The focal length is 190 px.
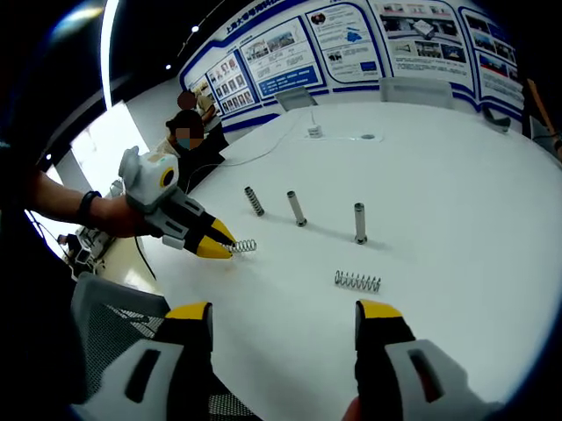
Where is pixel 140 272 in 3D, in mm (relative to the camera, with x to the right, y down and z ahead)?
(-1704, 652, 1635)

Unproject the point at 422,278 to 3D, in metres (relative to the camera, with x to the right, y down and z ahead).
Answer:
(0.152, 0.067, 0.154)

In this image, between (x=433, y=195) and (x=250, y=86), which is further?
(x=250, y=86)

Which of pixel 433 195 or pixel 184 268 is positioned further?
pixel 184 268

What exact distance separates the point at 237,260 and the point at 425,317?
10.19 inches

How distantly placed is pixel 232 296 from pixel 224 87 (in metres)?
3.69

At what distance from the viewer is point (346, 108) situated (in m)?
0.78

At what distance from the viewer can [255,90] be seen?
95.78 inches

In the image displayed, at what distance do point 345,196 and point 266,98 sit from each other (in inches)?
112.60

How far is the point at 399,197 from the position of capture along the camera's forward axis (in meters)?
0.25

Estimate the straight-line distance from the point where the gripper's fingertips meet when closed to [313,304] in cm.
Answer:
7.1

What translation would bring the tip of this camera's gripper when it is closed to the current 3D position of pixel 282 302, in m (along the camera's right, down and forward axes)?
(-0.007, 0.036, 0.071)

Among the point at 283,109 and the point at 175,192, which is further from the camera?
the point at 283,109

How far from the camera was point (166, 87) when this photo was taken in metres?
3.01

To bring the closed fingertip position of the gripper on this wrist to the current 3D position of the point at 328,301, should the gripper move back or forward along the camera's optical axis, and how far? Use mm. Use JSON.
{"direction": "forward", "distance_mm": 55}

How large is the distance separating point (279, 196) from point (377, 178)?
19.0 centimetres

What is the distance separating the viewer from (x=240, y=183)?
1.535 ft

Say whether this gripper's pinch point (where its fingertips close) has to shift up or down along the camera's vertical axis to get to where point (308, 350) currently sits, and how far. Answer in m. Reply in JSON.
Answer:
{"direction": "down", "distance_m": 0.068}

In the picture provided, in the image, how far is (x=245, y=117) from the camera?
9.901 feet

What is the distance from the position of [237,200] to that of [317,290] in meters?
0.28

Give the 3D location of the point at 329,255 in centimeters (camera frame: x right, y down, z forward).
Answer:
(5.7, 4.8, 22.4)

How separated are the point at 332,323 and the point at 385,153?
14.64 inches

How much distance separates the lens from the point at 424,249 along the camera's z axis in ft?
0.58

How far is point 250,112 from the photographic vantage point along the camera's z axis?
2.86 m

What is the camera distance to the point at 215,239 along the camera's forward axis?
0.26 meters

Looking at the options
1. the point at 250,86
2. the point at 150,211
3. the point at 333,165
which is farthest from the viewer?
the point at 250,86

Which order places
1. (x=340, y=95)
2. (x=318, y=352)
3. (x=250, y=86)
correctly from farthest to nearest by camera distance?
(x=250, y=86) → (x=340, y=95) → (x=318, y=352)
